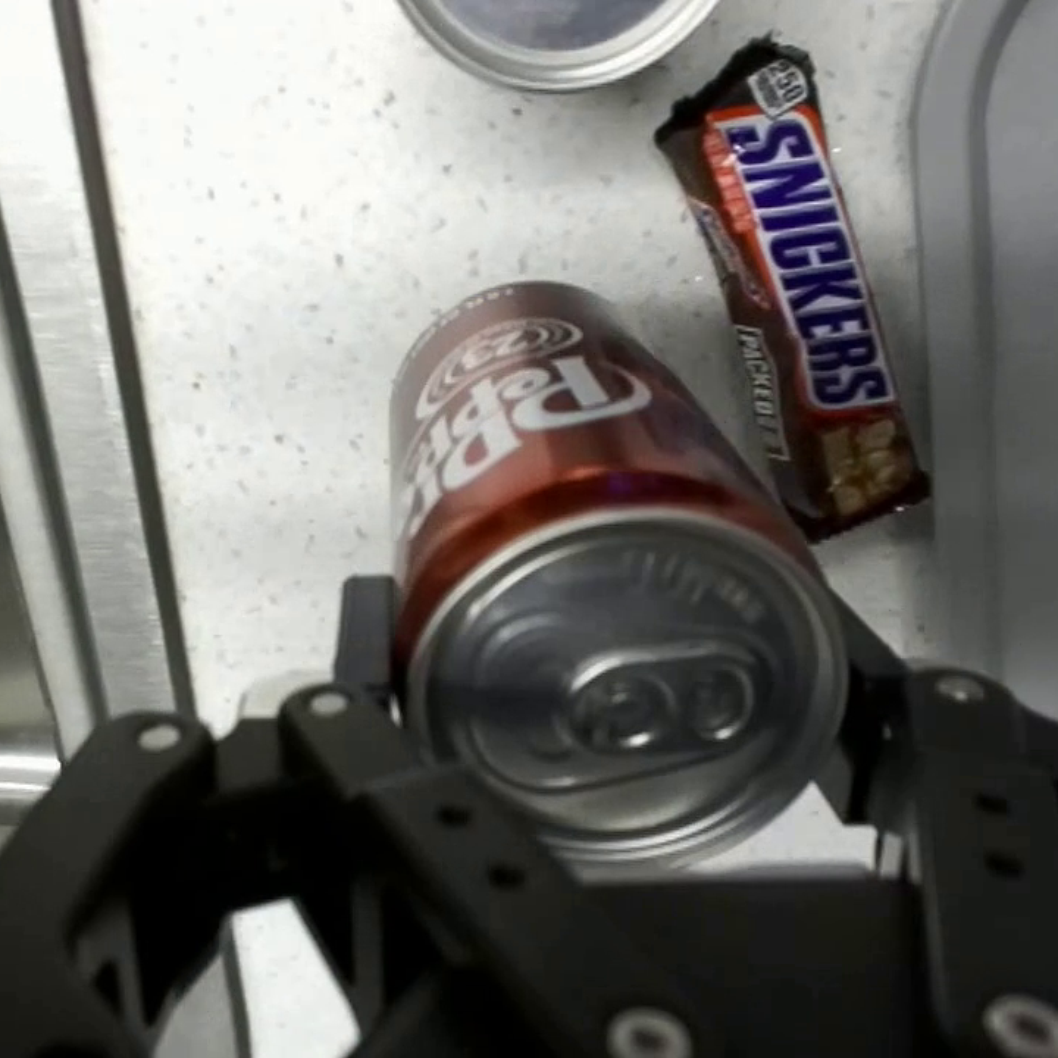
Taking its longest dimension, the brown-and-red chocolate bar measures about 4.7 inches.
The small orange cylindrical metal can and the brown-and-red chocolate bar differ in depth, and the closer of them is the small orange cylindrical metal can.
